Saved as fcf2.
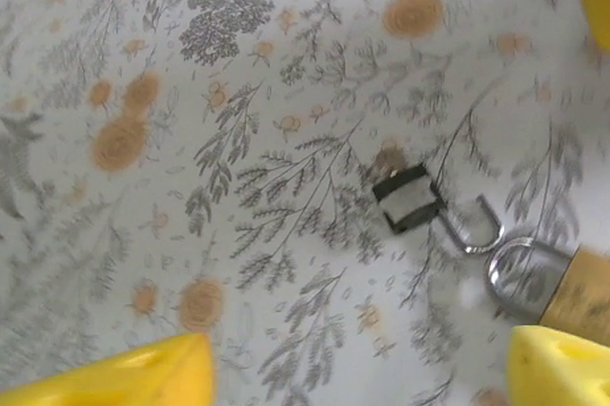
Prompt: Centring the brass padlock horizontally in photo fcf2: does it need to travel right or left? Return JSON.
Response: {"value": "left"}

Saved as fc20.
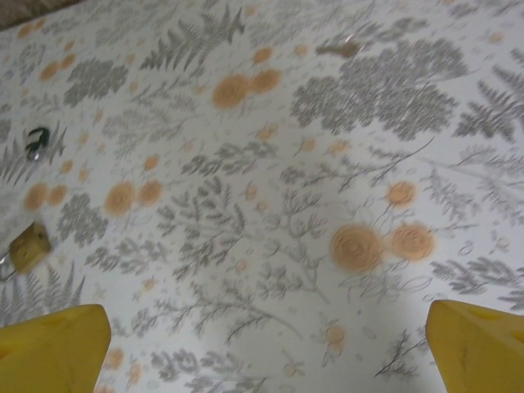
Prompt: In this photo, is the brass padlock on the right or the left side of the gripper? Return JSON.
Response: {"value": "left"}

